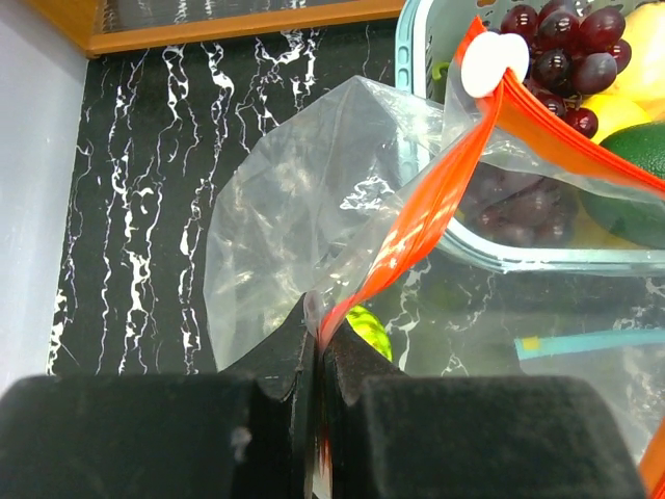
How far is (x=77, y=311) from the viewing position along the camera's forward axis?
43.9 centimetres

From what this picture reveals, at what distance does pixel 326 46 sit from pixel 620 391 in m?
0.434

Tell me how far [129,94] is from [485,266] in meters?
0.448

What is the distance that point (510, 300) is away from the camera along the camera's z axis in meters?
0.373

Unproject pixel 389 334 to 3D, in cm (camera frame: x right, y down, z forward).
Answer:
(6.0, 7.7, 38.5)

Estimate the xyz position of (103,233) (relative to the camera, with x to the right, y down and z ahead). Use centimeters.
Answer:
(-24.6, -2.1, 44.8)

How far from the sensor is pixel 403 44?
0.241 m

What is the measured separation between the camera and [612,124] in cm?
23.9

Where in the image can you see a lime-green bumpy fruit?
(364, 330)

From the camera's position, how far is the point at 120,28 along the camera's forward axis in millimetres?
486

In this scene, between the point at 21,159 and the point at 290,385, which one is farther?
the point at 21,159

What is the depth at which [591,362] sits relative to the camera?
0.330 m

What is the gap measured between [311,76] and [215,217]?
0.184 metres

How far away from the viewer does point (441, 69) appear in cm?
29.7

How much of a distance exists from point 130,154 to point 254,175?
15.8 centimetres

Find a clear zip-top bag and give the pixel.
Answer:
(312, 218)

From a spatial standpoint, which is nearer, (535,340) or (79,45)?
(535,340)

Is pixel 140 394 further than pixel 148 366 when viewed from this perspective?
No

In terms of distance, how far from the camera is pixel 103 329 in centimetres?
43.1
